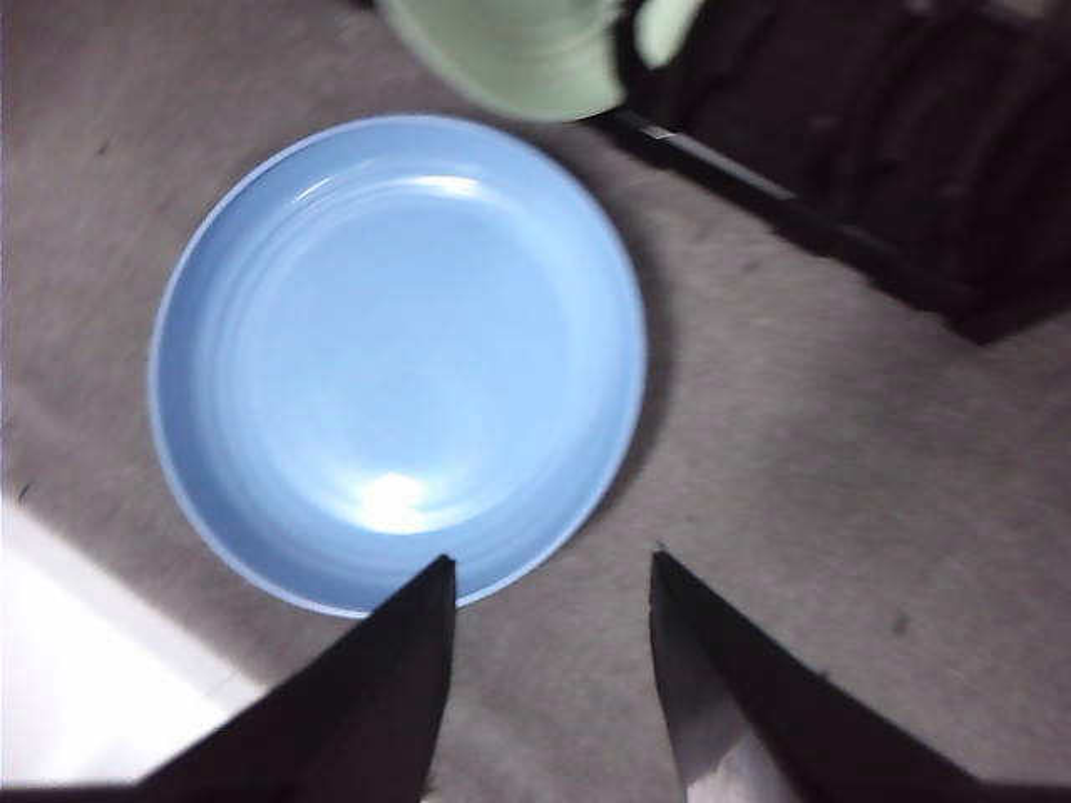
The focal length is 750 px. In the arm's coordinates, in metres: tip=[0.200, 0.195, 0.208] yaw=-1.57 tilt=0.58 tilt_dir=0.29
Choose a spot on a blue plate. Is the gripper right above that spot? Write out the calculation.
Blue plate: at (394, 360)
Spot straight below the gripper: (629, 555)
Error right in the picture ≈ -0.100 m
Error up in the picture ≈ 0.080 m
Picture right, in the arm's axes = (cos(yaw), sin(yaw)) = (cos(-1.57), sin(-1.57)) = (0.001, -1.000)
Picture up, in the arm's axes = (-sin(yaw), cos(yaw)) = (1.000, 0.001)
Move = error right × picture right + error up × picture up = -0.100 × (0.001, -1.000) + 0.080 × (1.000, 0.001) = (0.080, 0.100) m
Target = tip + move = (0.200, 0.195) + (0.080, 0.100) = (0.280, 0.295) m
Distance to move = √(0.080² + 0.100²) = 0.128 m
Lined up (within 0.02 m)? 0.128 ≥ 0.02, so no
